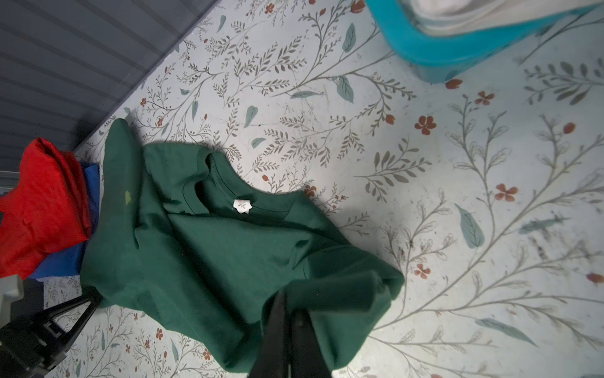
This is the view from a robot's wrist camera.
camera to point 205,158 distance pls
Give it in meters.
Depth: 0.316 meters.
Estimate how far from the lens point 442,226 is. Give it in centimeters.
I'd say 18.4 centimeters.
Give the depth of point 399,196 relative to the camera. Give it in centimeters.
Depth: 20.1 centimeters.
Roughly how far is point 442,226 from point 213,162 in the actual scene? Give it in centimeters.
28.1 centimeters
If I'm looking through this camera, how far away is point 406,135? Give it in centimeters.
The camera is 20.4 centimeters from point 406,135.
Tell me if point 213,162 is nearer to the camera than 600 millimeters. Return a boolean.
true
